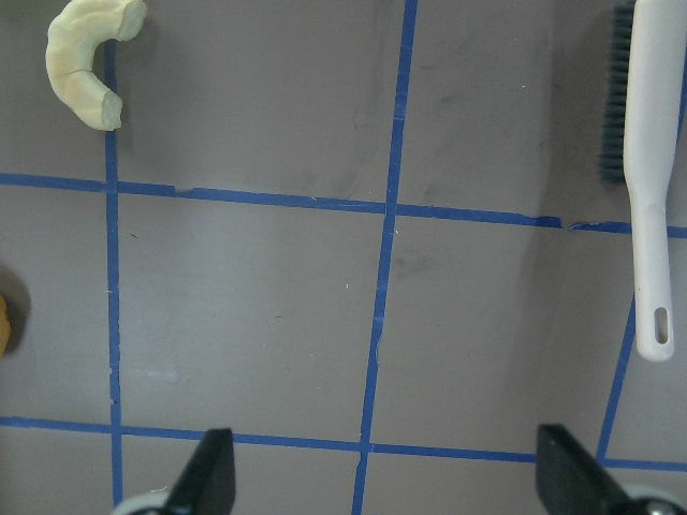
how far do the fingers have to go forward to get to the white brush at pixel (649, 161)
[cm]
The white brush at pixel (649, 161) is 23.3 cm ahead.
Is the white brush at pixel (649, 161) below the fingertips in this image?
No.
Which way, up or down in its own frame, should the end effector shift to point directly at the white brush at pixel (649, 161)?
To aim directly at the white brush at pixel (649, 161), the end effector must shift, in its own frame, up.
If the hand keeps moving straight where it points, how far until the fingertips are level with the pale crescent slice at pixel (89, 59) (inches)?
It's 9.8 in.
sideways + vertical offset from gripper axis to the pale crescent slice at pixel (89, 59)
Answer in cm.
In the gripper frame, pointing the fingers straight at the pale crescent slice at pixel (89, 59) calls for a shift of 21.6 cm left and 19.0 cm up.
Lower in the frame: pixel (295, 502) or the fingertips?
In the frame, pixel (295, 502) appears lower than the fingertips.
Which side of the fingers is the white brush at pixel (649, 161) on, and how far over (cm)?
For the white brush at pixel (649, 161): 21.8 cm right.
